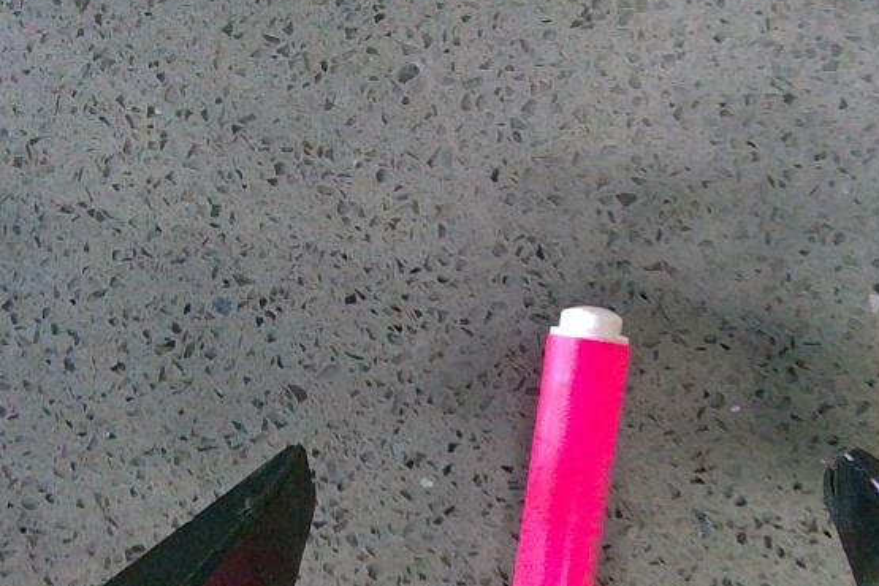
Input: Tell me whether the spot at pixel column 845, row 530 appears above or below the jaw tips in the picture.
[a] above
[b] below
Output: b
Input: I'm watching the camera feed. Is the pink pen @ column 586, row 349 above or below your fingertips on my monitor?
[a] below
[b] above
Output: b
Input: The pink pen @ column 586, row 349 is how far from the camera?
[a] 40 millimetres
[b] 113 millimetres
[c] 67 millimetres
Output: b
